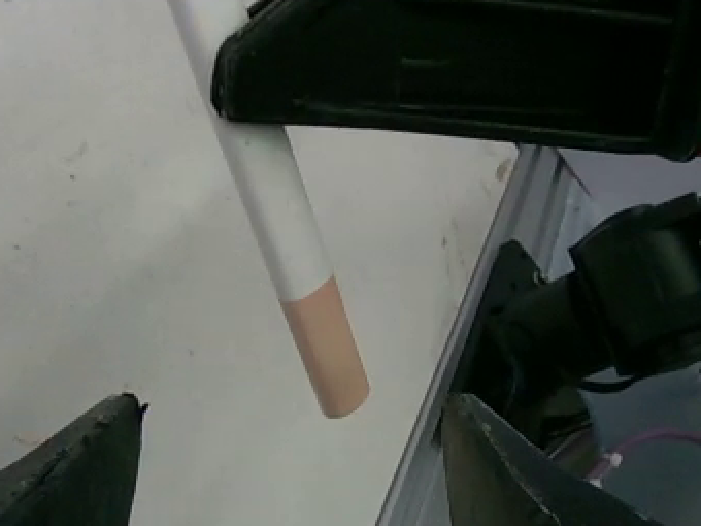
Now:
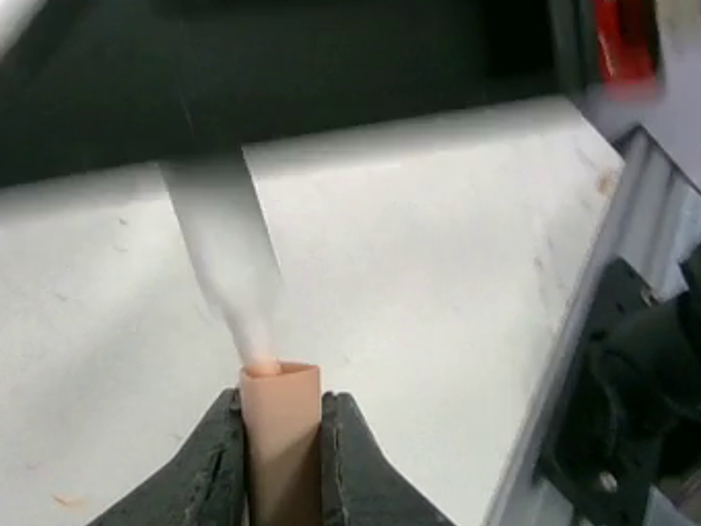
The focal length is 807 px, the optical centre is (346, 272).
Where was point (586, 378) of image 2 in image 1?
[488, 347]
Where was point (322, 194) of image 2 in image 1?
hidden
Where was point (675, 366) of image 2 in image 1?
[563, 338]
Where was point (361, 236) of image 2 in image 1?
hidden
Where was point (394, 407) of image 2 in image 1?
hidden
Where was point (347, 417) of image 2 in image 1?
on the gripper
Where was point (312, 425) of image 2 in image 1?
moved
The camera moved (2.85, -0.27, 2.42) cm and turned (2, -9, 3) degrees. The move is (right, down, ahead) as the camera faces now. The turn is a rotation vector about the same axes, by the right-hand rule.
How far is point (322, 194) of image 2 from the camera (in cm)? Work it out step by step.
Match in image 1: hidden, so can't triangulate
Depth by eye ≈ 40.8 cm
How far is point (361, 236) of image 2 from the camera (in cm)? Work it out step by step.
Match in image 1: hidden, so can't triangulate
Depth by eye ≈ 41.1 cm
